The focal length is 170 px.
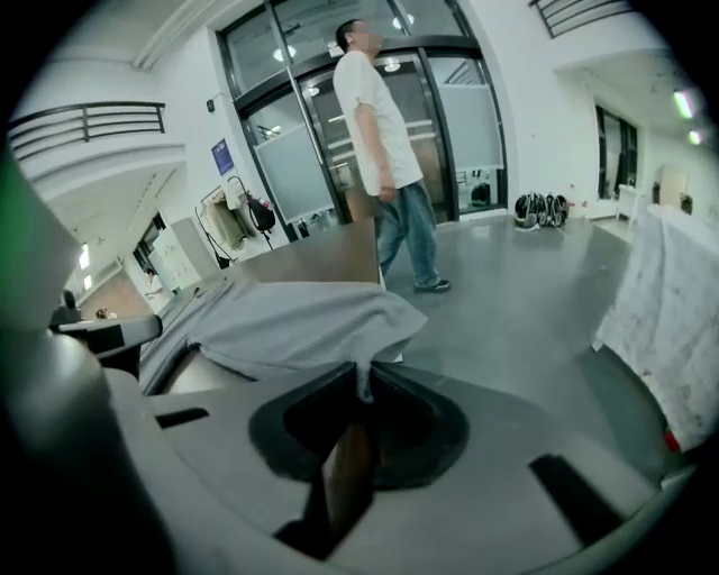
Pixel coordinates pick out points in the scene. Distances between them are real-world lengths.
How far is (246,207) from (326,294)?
262.2cm

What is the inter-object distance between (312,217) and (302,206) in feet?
0.75

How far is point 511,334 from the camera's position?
31.61 inches

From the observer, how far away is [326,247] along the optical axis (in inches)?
15.63

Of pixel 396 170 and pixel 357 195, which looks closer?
pixel 396 170

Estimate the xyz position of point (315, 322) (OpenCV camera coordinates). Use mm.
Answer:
(-53, 47, 183)

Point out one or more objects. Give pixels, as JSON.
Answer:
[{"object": "sleeve fabric", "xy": [362, 376]}]

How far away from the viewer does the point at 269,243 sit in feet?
6.72

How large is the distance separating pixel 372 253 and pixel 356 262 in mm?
35

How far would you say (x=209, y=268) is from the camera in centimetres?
240.6

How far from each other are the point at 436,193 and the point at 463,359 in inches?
84.50

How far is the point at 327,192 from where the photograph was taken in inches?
87.34

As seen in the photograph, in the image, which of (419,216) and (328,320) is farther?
(419,216)

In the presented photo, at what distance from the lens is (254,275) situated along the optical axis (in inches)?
15.81

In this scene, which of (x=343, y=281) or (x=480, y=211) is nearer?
(x=343, y=281)

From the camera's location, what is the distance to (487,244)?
5.255 feet

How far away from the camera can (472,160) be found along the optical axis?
1803 millimetres

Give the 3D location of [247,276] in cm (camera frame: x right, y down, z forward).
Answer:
(-31.2, -1.2, 41.2)
